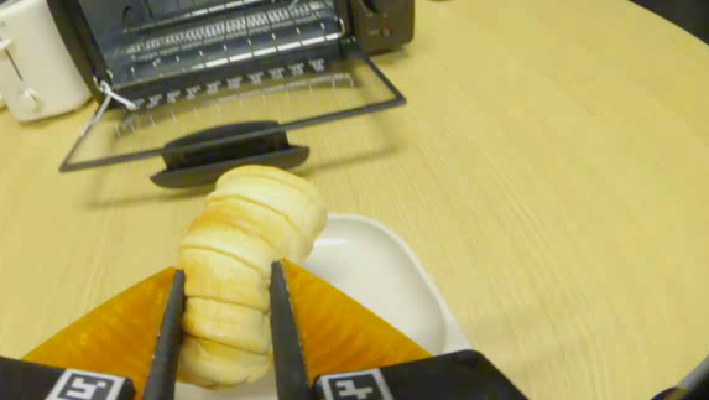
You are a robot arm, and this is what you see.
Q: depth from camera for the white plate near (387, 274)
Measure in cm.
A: That's 22.2 centimeters.
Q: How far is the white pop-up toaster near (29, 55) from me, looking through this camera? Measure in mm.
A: The white pop-up toaster near (29, 55) sits about 287 millimeters away.
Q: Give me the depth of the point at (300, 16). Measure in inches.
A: Looks like 15.3 inches.
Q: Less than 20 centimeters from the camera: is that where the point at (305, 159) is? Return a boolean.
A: false
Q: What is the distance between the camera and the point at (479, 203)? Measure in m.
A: It's about 0.253 meters away.
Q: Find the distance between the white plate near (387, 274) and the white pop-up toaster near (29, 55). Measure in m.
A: ~0.421 meters
